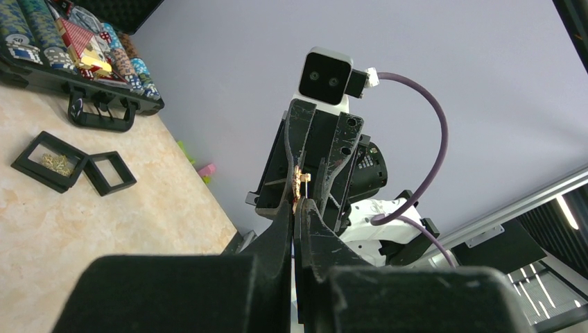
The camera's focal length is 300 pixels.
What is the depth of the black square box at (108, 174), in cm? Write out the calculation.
Actual span ≈ 7.4 cm
Edge pixels: (95, 154), (119, 190)
Apparent span = √((119 − 95)² + (190 − 154)²) = 43 px
Distance from the camera = focal length × actual span ÷ apparent span = 300 × 7.4 ÷ 43 = 51.6 cm
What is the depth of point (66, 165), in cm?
45.3
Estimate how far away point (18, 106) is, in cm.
44.5
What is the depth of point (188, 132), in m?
0.847
